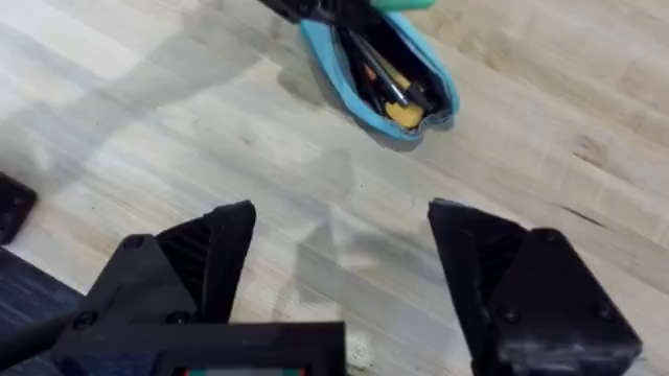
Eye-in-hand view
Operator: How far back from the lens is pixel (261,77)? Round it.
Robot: ~45 cm
